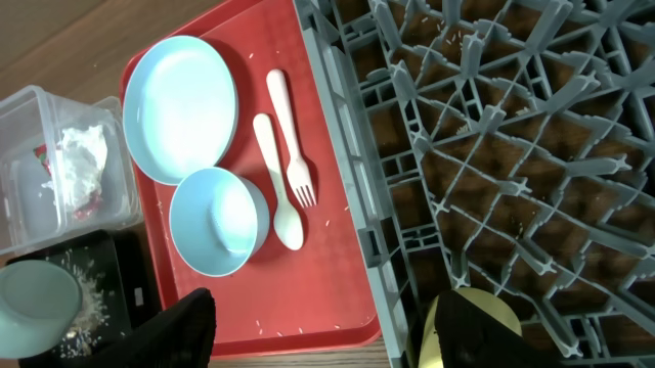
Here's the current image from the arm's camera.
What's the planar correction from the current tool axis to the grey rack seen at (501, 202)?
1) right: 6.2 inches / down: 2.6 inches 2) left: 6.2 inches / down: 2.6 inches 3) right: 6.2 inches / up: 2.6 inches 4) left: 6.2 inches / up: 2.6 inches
1)
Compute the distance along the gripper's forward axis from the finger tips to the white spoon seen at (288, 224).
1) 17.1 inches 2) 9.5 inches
2)
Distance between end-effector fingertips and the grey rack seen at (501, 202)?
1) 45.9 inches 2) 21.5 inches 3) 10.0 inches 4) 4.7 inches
3)
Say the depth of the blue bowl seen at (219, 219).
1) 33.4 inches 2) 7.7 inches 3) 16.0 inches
3)
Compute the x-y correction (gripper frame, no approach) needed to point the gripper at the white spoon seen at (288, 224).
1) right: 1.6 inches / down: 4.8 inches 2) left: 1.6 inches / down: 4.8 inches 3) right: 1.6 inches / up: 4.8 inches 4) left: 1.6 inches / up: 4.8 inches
2)
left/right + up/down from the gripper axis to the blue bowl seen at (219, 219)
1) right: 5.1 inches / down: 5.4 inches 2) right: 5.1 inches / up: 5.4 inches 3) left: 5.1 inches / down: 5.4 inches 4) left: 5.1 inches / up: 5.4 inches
3)
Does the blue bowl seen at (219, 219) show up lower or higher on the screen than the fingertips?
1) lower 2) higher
2)
